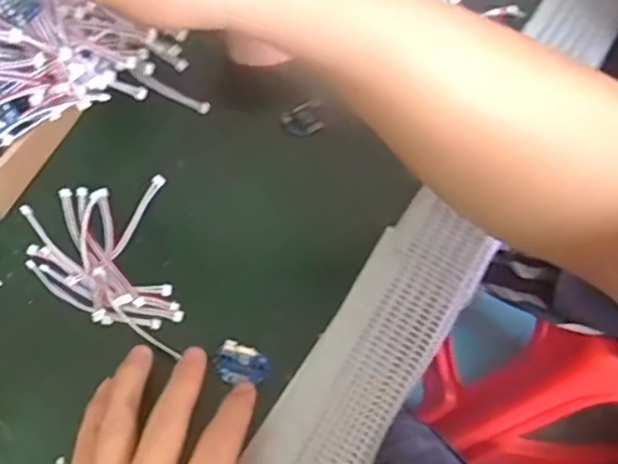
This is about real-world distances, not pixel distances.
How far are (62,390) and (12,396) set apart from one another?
0.028 meters

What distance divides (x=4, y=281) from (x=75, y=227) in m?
0.054

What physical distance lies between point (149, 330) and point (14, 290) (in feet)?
0.276

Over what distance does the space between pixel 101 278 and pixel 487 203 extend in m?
0.205

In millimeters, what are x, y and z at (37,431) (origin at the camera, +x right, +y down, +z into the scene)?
(-145, 107, 313)

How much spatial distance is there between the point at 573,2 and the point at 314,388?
380mm

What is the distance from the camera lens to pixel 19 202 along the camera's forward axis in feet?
1.206

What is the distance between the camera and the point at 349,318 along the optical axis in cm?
38.6

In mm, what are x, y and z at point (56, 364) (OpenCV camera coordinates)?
(-141, 74, 332)

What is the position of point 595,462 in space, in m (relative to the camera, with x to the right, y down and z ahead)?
(0.400, 0.342, 1.020)

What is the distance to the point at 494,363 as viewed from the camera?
3.669 ft

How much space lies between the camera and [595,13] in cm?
56.5

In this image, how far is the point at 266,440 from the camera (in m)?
0.336

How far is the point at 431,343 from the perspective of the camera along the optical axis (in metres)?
0.396

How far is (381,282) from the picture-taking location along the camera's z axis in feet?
1.319

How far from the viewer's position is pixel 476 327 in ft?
3.698

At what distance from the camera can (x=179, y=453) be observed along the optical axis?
0.278 m
